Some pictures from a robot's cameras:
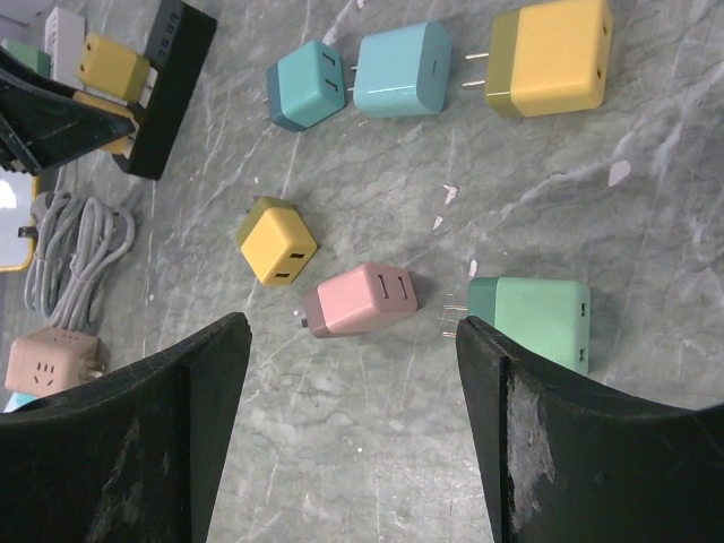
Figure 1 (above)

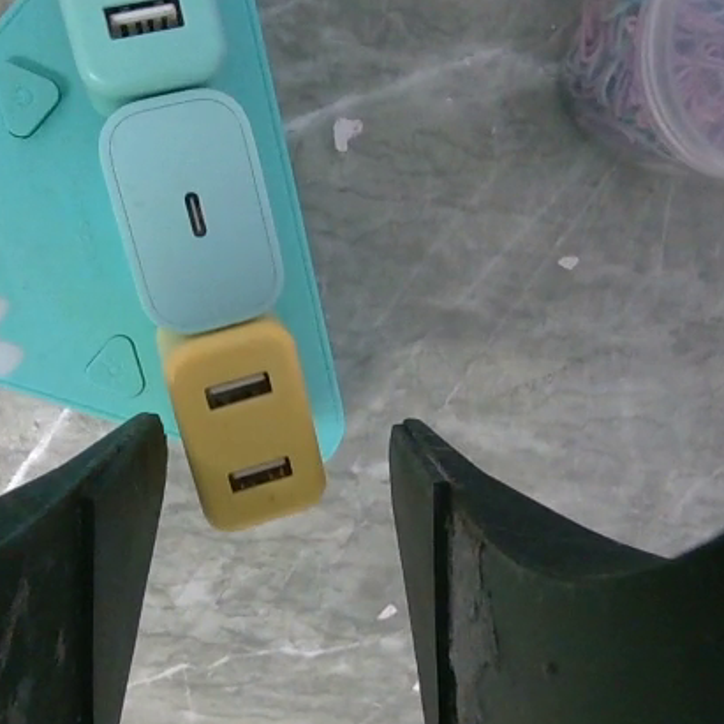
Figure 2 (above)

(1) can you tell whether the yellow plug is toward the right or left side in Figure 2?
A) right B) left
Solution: B)
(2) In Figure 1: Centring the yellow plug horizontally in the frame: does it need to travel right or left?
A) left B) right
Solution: A)
